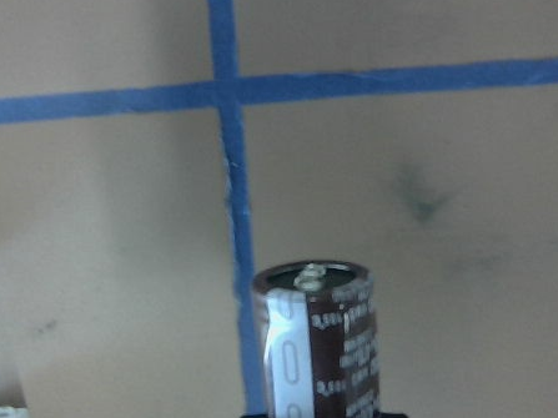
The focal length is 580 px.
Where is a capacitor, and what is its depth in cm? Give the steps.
Position in the image: (313, 307)
Edge pixels: (266, 379), (377, 371)
Apparent size = √((377 − 266)² + (379 − 371)²) = 111 px
True size ≈ 2.7 cm
Distance from the camera = focal length × true size ÷ apparent size = 580 × 2.7 ÷ 111 = 14.1 cm
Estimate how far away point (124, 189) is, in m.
0.233
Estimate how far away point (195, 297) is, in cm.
24.4
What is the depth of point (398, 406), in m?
0.264
